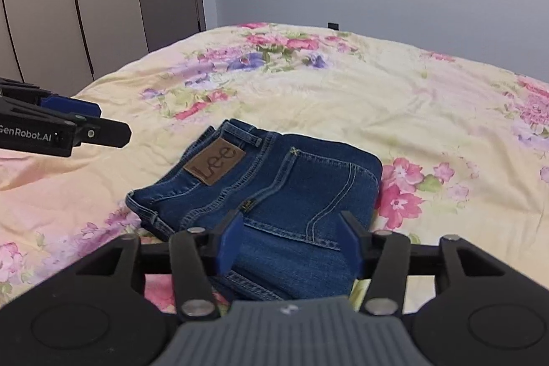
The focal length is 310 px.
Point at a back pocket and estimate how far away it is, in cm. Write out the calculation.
Pixel: (311, 189)
Edge pixels: (268, 186), (370, 214)
Size in pixels = sqrt((370 - 268)^2 + (214 - 186)^2) = 106 px
Actual size ≈ 12.6 cm
Depth = focal length * actual size / size in pixels = 310 * 12.6 / 106 = 36.8 cm
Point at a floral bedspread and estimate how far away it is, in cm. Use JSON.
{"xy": [517, 164], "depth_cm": 39.7}
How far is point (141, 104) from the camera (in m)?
0.61
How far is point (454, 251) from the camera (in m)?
0.08
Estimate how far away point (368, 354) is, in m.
0.04
